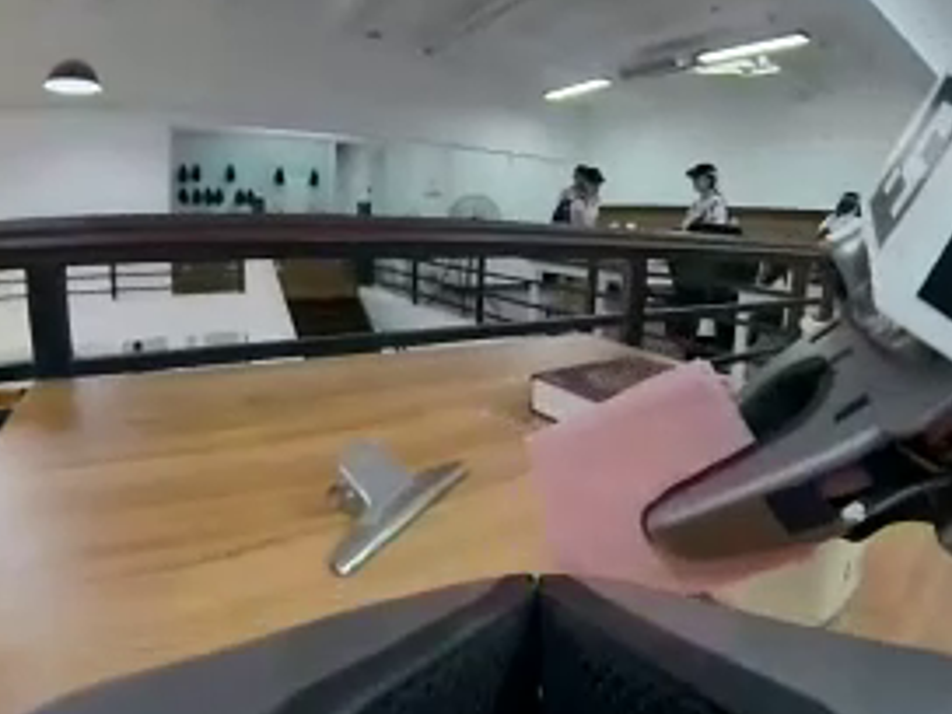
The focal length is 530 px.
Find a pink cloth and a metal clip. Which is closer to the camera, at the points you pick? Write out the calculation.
Pink cloth: at (603, 463), depth ≈ 20.1 cm
Metal clip: at (372, 488), depth ≈ 38.2 cm
Comparison: 20.1 < 38.2
Closer to the camera: pink cloth
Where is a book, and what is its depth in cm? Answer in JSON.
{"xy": [565, 390], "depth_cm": 59.7}
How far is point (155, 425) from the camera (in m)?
0.491
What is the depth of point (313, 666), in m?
0.067
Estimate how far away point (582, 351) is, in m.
0.973
